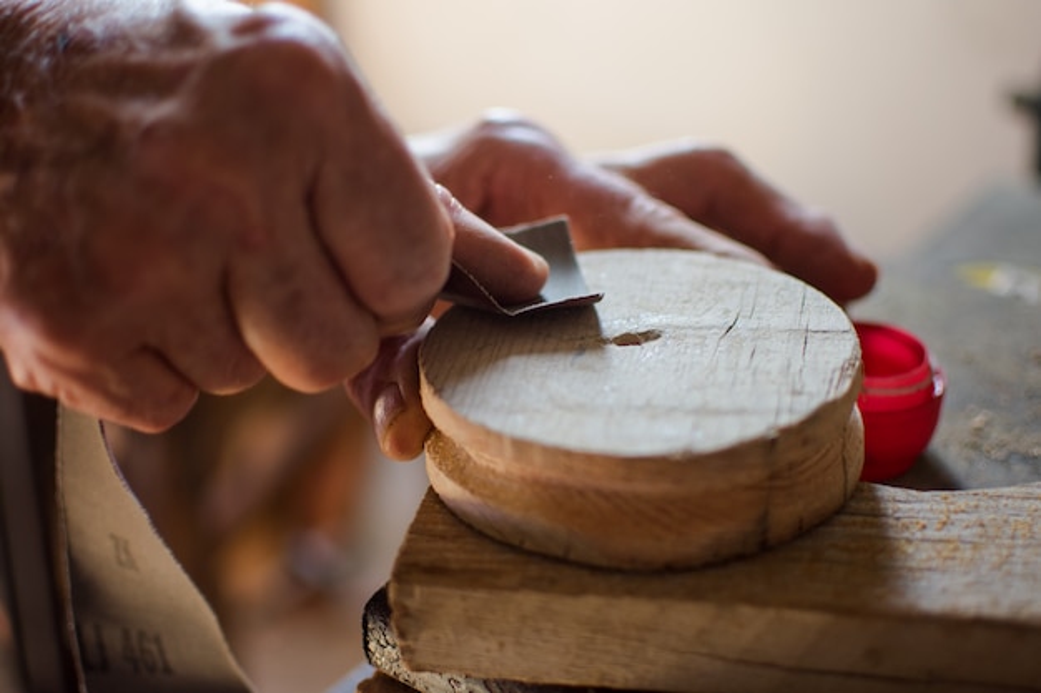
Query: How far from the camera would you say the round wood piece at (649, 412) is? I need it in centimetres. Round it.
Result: Around 32 cm.
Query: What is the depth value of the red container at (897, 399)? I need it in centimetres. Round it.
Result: Around 39 cm.
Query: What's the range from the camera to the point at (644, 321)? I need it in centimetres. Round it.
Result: Around 36 cm.
